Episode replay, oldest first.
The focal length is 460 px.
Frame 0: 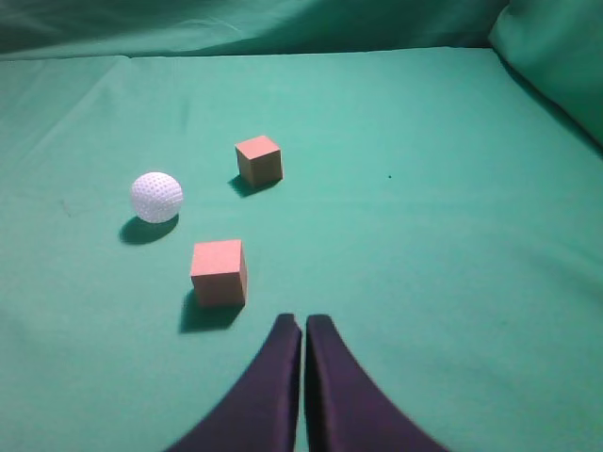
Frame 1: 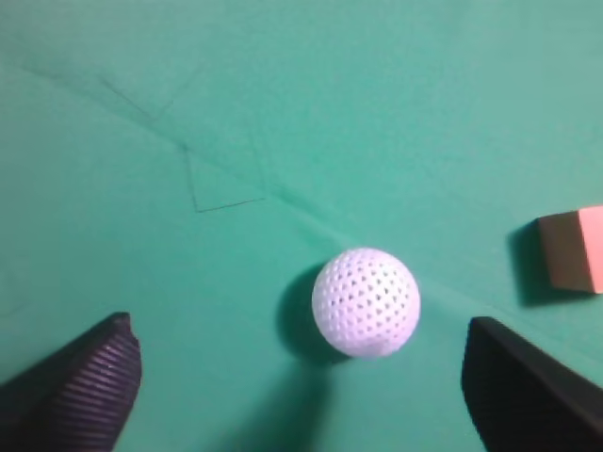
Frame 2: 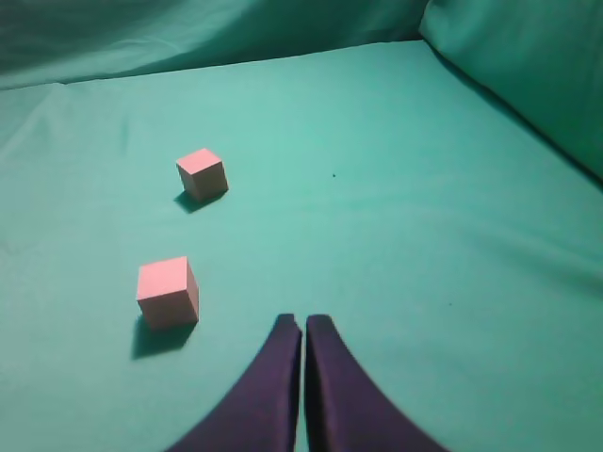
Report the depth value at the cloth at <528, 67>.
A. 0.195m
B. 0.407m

B. 0.407m

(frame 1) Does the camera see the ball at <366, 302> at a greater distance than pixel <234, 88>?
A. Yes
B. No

B. No

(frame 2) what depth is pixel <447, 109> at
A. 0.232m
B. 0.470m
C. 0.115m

B. 0.470m

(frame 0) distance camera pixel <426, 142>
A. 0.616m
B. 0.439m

B. 0.439m

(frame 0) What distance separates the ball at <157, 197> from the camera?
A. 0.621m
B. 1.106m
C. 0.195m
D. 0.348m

D. 0.348m

